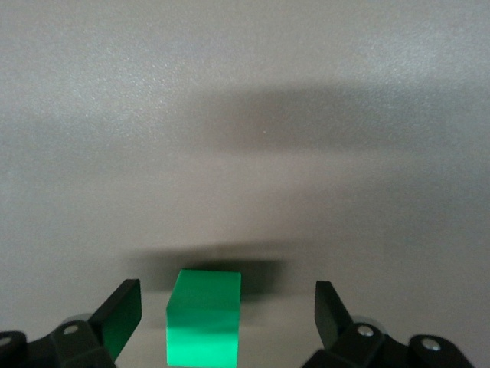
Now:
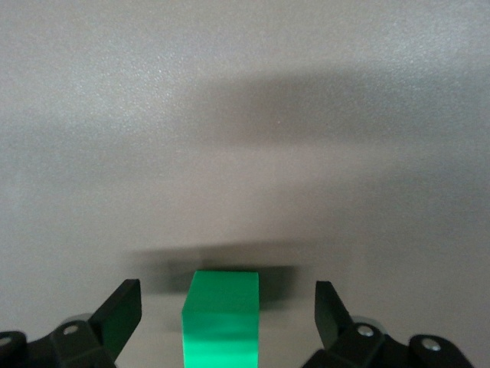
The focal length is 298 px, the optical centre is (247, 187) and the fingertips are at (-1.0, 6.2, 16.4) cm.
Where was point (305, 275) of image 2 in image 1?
[285, 276]
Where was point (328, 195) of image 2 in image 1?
[308, 202]
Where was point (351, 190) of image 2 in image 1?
[329, 197]
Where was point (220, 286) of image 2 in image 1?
[204, 284]
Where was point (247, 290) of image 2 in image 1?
[229, 288]
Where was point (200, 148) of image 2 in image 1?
[190, 153]
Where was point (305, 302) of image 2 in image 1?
[284, 301]
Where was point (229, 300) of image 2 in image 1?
[212, 297]
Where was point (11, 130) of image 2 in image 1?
[5, 128]
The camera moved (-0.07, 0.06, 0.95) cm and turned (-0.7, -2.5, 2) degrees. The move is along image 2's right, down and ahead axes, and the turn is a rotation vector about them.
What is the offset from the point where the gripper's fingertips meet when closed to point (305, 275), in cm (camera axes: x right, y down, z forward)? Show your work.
Same point in image 1: (285, 276)
Lens distortion: small
Corrected for the turn = (285, 276) rotated by (0.7, 2.5, -2) degrees = (301, 271)
Disparity in x = 301 − 305 = -4 px, too small to triangulate
Depth by eye ≈ 16.1 cm
Right of the camera = (x − centre x) × depth ÷ focal length = (305 − 247) × 16.1 ÷ 298 = 3.1 cm
Down from the camera = (y − centre y) × depth ÷ focal length = (275 − 187) × 16.1 ÷ 298 = 4.8 cm
Offset = (right, down, depth) − fingertips = (3.1, 4.8, 16.1) − (-1.0, 6.2, 16.4) = (4.1, -1.4, -0.3) cm
Is that point where the fingertips would close? maybe
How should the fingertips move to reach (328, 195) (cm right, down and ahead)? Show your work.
Same point in image 1: (308, 202)
Lens distortion: small
Corrected for the turn = (308, 202) rotated by (0.7, 2.5, -2) degrees = (322, 196)
Disparity in x = 322 − 328 = -6 px, too small to triangulate
Depth by eye ≈ 14.9 cm
Right of the camera = (x − centre x) × depth ÷ focal length = (328 − 247) × 14.9 ÷ 298 = 4.1 cm
Down from the camera = (y − centre y) × depth ÷ focal length = (195 − 187) × 14.9 ÷ 298 = 0.4 cm
Offset = (right, down, depth) − fingertips = (4.1, 0.4, 14.9) − (-1.0, 6.2, 16.4) = (5.1, -5.8, -1.5) cm
Is that point where the fingertips would close? no
